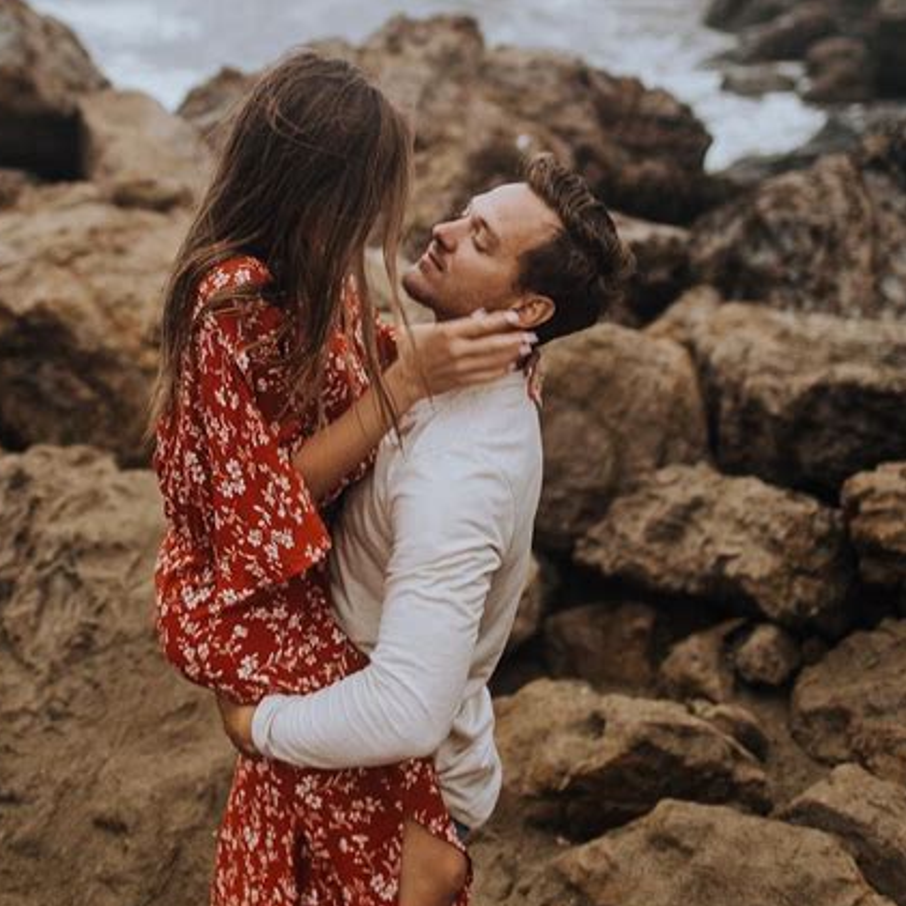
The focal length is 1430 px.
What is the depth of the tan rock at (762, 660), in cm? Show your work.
Opposite edges: (731, 656), (802, 656)
Actual size ≈ 19.5 cm
Size in pixels = 802 - 731 = 71 px
Distance from the camera = focal length * actual size / size in pixels = 1430 * 19.5 / 71 = 392.7 cm
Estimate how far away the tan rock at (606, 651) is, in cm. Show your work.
Opposite edges: (543, 644), (654, 644)
Actual size ≈ 33.0 cm
Size in pixels = 654 - 543 = 111 px
Distance from the camera = focal length * actual size / size in pixels = 1430 * 33.0 / 111 = 425.1 cm
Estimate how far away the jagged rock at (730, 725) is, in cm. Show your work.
Opposite edges: (691, 701), (768, 755)
Actual size ≈ 23.7 cm
Size in pixels = sqrt((768 - 691)^2 + (755 - 701)^2) = 94 px
Distance from the camera = focal length * actual size / size in pixels = 1430 * 23.7 / 94 = 360.5 cm
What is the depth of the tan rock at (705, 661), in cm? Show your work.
Opposite edges: (658, 676), (735, 677)
Actual size ≈ 21.4 cm
Size in pixels = sqrt((735 - 658)^2 + (677 - 676)^2) = 77 px
Distance from the camera = focal length * actual size / size in pixels = 1430 * 21.4 / 77 = 397.4 cm
